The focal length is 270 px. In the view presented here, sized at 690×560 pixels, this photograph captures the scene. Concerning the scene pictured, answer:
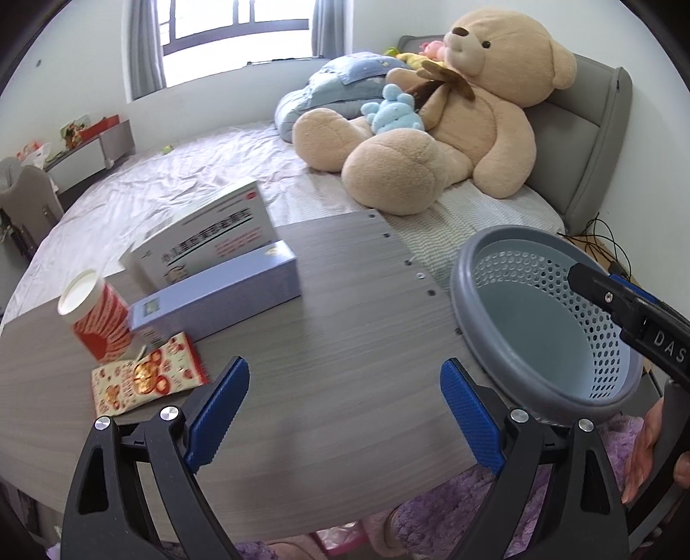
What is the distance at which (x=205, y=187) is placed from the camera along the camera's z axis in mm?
646

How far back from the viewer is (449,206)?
0.582 m

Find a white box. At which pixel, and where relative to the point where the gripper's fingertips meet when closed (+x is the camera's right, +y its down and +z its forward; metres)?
(208, 232), offset (-0.113, -0.081, 0.064)

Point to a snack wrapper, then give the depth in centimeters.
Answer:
(145, 379), 15.5 centimeters

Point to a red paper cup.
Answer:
(97, 318)

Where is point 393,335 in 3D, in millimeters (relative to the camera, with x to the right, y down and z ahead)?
(39, 38, 212)

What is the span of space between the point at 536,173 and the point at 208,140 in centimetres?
147.6

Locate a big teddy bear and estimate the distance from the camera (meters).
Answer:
[431,120], 0.683 meters

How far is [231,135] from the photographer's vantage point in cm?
109.3

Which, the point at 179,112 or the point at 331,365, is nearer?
the point at 331,365

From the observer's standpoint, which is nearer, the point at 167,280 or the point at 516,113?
the point at 167,280

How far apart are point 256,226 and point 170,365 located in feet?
0.448

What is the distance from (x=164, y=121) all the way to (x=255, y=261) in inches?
67.30

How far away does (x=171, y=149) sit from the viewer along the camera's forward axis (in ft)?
3.398

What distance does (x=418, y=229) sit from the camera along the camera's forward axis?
50.9 cm

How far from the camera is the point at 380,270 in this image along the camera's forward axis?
26.5 cm

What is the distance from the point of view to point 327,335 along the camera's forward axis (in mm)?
211

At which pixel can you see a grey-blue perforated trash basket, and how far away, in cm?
[552, 327], 32.2 cm

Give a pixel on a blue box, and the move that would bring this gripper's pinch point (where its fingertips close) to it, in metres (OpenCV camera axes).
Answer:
(219,292), offset (-0.096, -0.032, 0.055)

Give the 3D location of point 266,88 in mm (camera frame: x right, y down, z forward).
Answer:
(-486, -1234, 1231)

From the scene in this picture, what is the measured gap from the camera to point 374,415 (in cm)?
16.5

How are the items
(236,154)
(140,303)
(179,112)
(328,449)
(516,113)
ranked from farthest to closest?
(179,112) → (236,154) → (516,113) → (140,303) → (328,449)

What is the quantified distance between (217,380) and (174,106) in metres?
1.810
